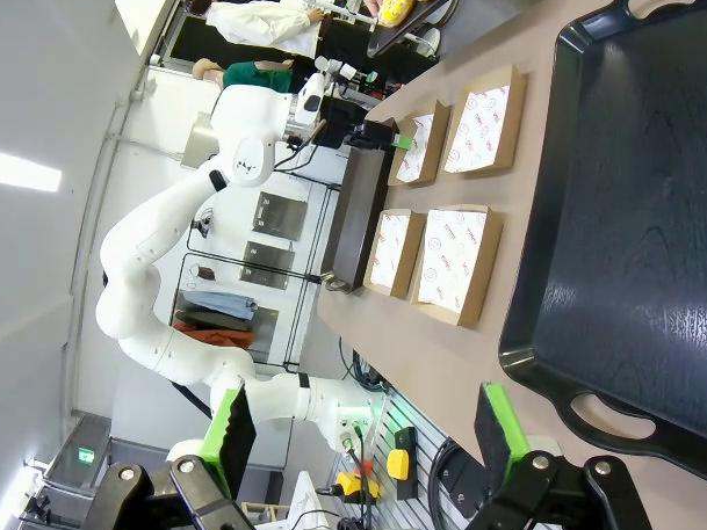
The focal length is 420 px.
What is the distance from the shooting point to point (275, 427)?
4301 millimetres

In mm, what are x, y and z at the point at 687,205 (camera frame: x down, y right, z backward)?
(-46, 248, -241)

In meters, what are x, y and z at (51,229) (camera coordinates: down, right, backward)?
(-0.294, -2.323, -2.658)

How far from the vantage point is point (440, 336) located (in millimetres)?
543

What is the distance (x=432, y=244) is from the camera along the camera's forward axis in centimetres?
57.1

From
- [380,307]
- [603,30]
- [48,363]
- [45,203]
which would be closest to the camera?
[603,30]

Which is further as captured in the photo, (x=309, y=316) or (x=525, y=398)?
(x=309, y=316)

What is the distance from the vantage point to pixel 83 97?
101.85 inches

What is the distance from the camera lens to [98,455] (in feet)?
10.718

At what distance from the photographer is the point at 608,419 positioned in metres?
0.265

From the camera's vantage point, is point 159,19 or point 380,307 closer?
point 380,307

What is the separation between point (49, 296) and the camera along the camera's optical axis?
282.6cm

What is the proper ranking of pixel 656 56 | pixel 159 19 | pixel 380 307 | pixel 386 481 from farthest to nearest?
1. pixel 159 19
2. pixel 386 481
3. pixel 380 307
4. pixel 656 56

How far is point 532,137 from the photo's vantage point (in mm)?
445

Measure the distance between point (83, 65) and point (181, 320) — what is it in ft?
8.503

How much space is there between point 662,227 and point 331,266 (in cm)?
88.5

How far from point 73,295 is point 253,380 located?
3.445 m

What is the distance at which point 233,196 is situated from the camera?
4.127m

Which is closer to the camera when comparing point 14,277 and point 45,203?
point 14,277

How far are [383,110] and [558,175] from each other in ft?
2.317

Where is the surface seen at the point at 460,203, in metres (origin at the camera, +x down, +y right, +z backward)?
(-0.086, 0.148, -0.570)

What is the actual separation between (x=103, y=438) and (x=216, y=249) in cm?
232.3

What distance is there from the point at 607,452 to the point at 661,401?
0.055m
